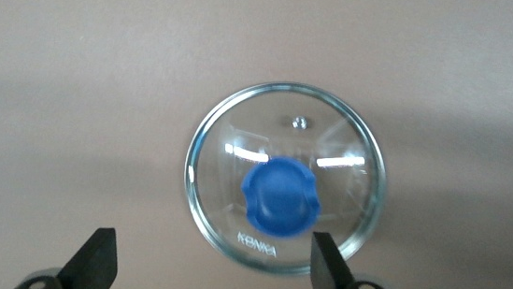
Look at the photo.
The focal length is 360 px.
how far from the lid are the gripper tips right now
In cm, please. Number only. 12.0
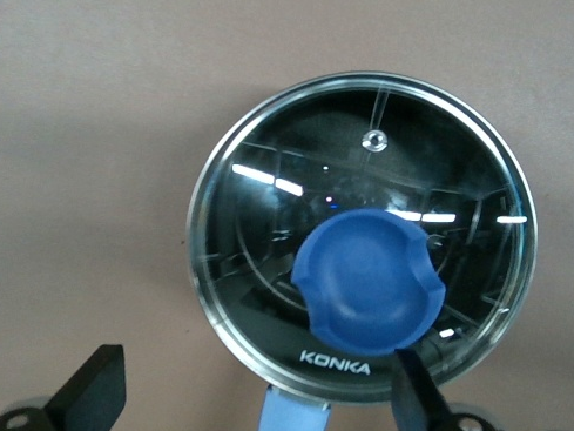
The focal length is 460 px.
how far from the blue knob are the gripper tips right now
In cm, please. Number only. 5.6
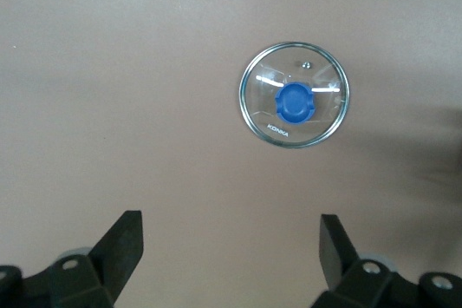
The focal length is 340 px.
how far from the blue knob at (295, 96) are the gripper tips right now
In cm, please. Number only. 34.1
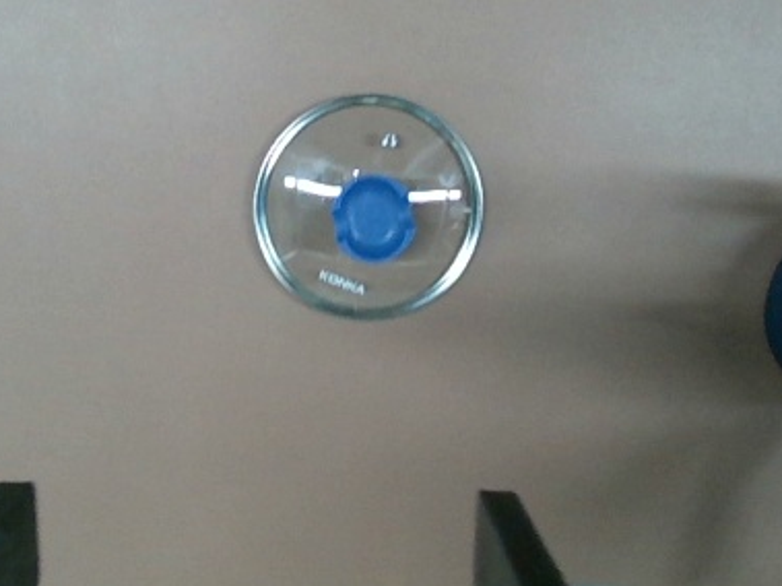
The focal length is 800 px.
how far from the blue knob are the gripper tips right now
In cm, please. Number only. 40.6
